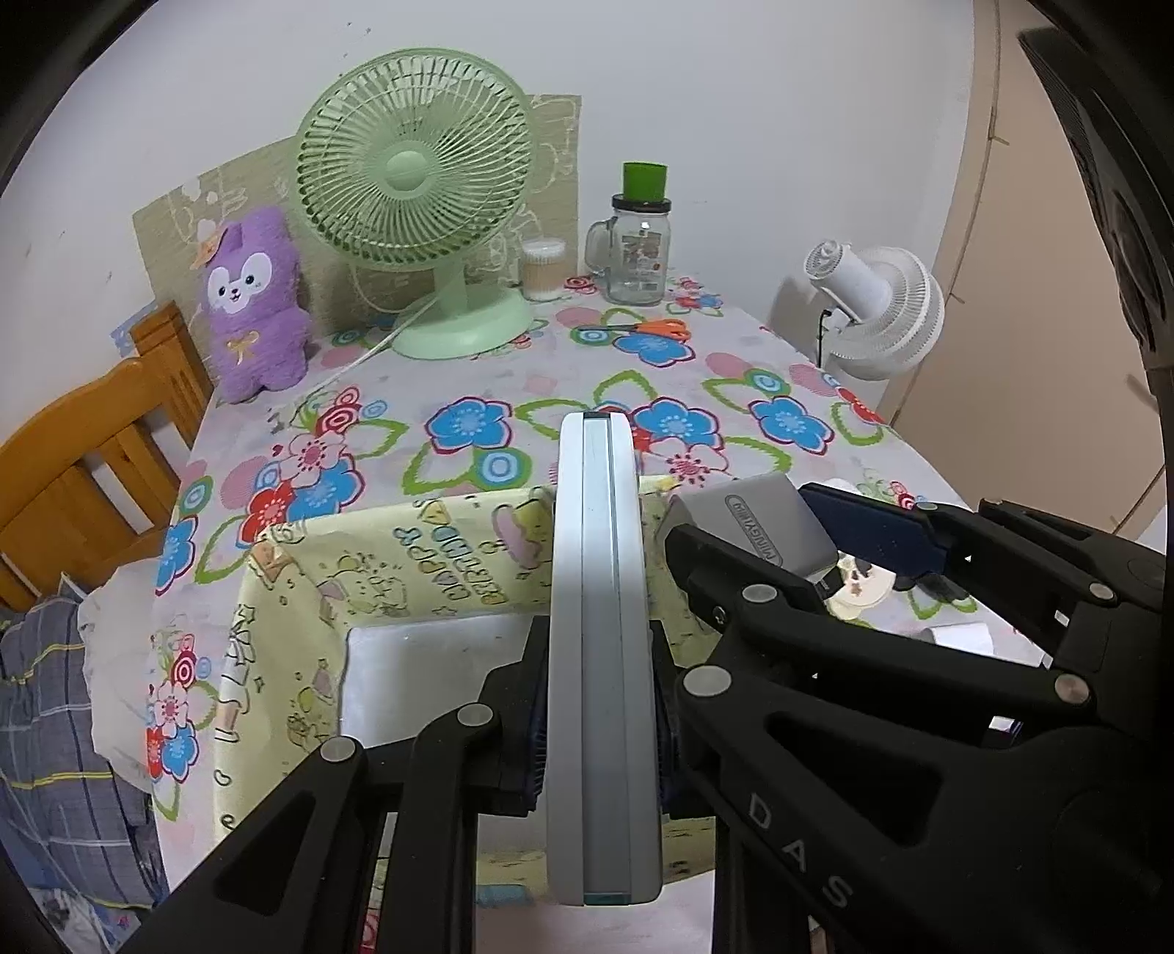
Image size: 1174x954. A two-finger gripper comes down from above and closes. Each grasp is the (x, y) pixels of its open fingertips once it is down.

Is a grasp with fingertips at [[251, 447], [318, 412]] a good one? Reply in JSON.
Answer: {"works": false, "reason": "misses"}

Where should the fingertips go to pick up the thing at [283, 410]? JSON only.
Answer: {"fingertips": [[252, 433], [316, 402]]}

